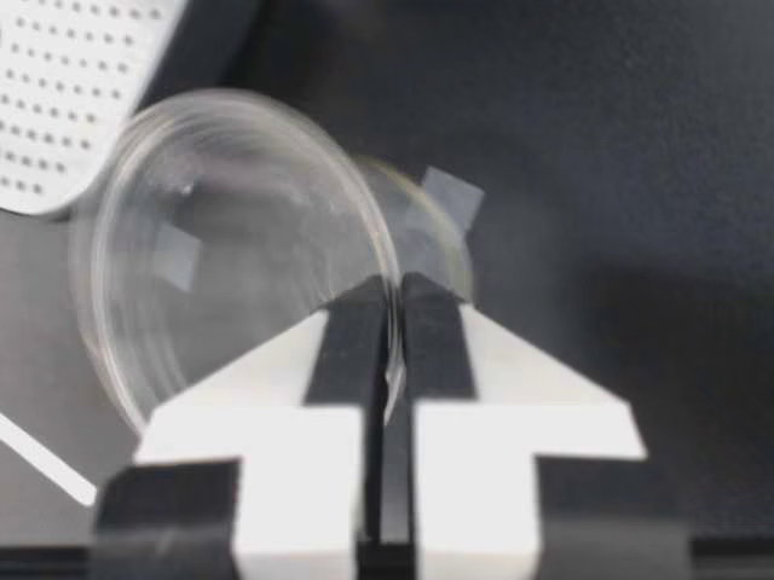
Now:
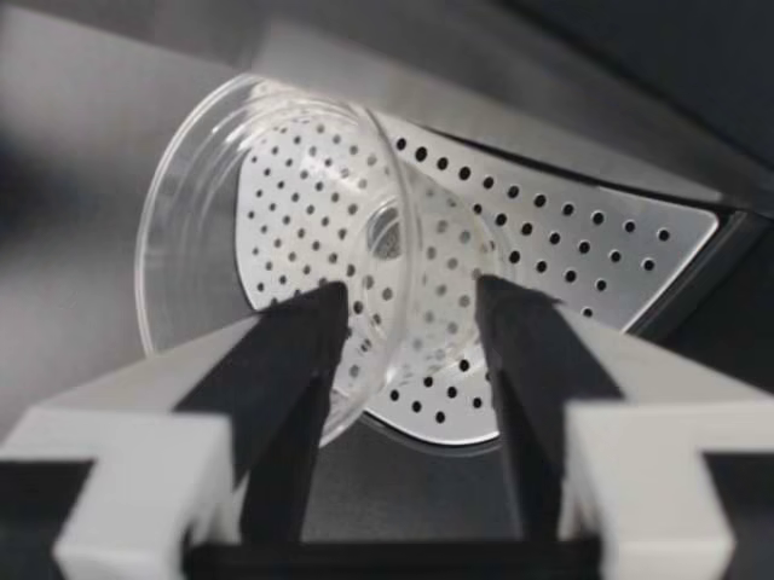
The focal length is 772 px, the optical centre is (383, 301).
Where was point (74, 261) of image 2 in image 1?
out of view
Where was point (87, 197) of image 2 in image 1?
out of view
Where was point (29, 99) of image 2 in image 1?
out of view
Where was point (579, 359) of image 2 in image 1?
on the gripper
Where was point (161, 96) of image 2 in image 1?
out of view
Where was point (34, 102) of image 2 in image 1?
out of view
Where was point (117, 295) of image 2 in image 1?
out of view
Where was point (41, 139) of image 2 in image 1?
out of view
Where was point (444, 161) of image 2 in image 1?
out of view
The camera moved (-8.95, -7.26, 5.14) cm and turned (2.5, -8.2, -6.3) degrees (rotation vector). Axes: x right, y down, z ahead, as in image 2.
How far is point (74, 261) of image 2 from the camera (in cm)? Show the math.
Match in image 1: out of view, so can't triangulate
Depth ≈ 40.8 cm
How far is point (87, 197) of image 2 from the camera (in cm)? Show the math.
Match in image 1: out of view, so can't triangulate
Depth ≈ 40.6 cm
